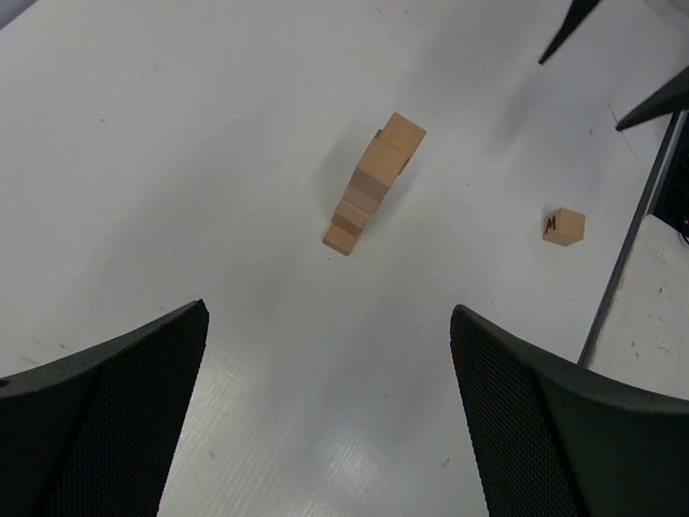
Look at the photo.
[request] In this picture, how far from the camera is the loose block at x=565, y=226 in mm? Reply in plain English.
[reply] It's about 452 mm away.
[request] Estimate the real-world distance between the tower at x=373, y=185 and the spot at pixel x=568, y=462. Measure in mm. Reply in plain English.
[reply] Approximately 266 mm.
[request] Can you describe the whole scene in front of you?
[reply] I'm looking down at a pale, slightly scuffed table with a small group of plain wooden blocks near the middle and another wooden block marked with a dark letter off to the right. My two dark fingers reach in from the bottom corners, and two more dark pointed tips, probably another gripper's, show at the top right. The table's edge runs down the right side, with a dark area and a lighter surface beyond it.
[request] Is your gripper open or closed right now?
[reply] Open
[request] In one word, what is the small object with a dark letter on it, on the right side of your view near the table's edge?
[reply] Block
